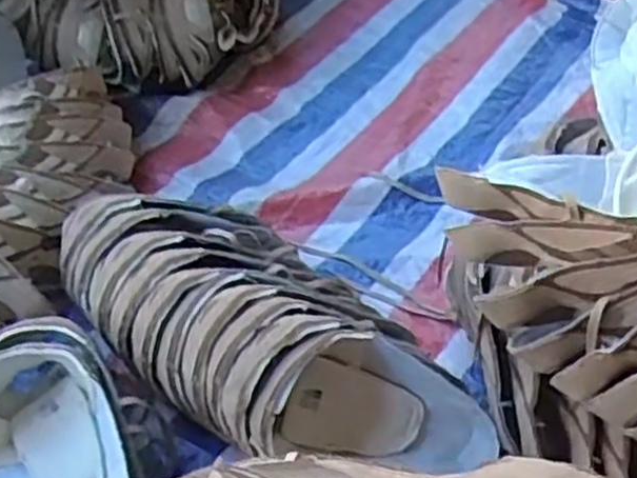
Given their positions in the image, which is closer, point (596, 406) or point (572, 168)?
point (596, 406)

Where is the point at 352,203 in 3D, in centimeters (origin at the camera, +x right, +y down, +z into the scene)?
(4.7, -4.9, 109.8)

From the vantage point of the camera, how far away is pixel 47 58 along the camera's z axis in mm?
1342

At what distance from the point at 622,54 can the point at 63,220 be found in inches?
28.45

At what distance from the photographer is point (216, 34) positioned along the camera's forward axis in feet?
4.044

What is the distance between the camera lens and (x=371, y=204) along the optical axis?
1101 millimetres

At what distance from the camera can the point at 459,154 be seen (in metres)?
1.178

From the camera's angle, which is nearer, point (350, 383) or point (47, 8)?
point (350, 383)

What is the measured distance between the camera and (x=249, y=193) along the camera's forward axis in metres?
1.126

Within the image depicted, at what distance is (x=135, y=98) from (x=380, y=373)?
725 millimetres

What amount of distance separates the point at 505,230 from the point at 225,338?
0.292 m

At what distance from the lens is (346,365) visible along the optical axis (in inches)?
32.34

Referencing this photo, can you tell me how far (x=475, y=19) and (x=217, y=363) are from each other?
3.045 ft

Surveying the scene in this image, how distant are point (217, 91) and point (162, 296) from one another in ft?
1.861

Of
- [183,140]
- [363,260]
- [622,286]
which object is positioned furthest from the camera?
[183,140]

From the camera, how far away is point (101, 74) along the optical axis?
4.265 feet

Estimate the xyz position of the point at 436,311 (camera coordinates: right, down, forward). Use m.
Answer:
(0.147, 0.090, 0.967)

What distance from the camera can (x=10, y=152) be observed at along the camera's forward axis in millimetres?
1047

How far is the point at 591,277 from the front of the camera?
2.083 ft

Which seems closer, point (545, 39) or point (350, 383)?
point (350, 383)

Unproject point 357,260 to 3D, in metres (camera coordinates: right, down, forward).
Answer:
(0.053, 0.029, 1.060)

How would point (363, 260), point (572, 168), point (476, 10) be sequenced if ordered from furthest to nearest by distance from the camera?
point (476, 10) → point (363, 260) → point (572, 168)

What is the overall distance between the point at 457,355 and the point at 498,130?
41.8 centimetres
